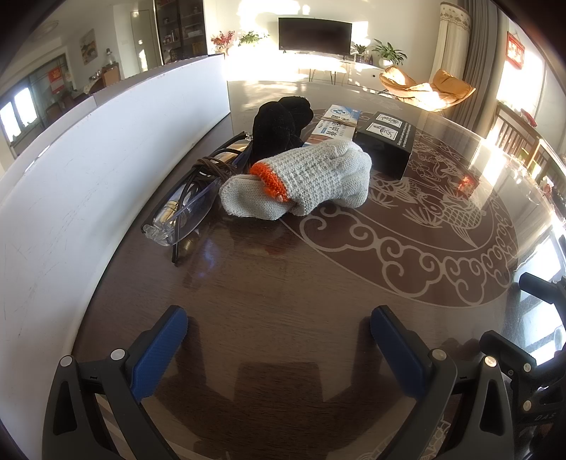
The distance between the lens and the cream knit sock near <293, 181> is 12.4 cm.
